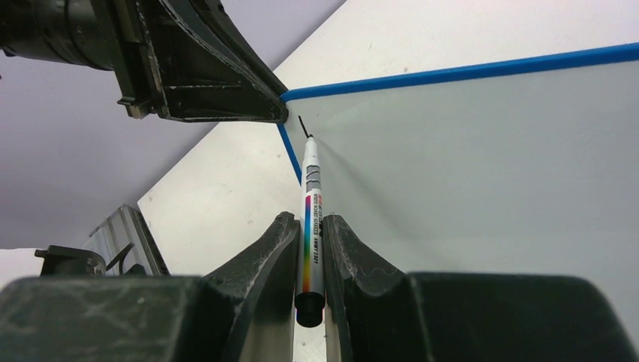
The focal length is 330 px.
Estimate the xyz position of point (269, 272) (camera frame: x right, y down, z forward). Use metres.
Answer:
(-0.011, 0.022, 0.078)

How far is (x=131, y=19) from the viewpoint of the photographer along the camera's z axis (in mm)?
183

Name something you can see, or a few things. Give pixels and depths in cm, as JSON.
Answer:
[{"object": "whiteboard", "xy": [490, 151], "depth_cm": 17.3}, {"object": "marker", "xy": [311, 188], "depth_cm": 15.9}]

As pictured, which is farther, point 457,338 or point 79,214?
point 79,214

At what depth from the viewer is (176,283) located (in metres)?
0.032

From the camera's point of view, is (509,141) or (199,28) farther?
(199,28)

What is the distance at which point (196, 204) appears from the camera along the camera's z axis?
1.830 feet

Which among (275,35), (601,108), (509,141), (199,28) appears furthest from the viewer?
(275,35)

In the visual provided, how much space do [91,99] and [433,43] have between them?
58.2 cm

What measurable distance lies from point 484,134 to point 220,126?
1.933 ft

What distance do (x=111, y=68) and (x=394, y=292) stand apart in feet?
0.818

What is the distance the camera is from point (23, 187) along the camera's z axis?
55.0cm

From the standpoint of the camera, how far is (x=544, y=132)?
0.154m

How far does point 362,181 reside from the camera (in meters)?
0.232

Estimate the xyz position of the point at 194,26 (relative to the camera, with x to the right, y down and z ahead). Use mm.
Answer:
(-71, -89, 187)

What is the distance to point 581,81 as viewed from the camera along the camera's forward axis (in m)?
0.133

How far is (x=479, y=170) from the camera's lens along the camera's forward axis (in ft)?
0.603

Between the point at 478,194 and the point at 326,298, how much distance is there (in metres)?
0.134
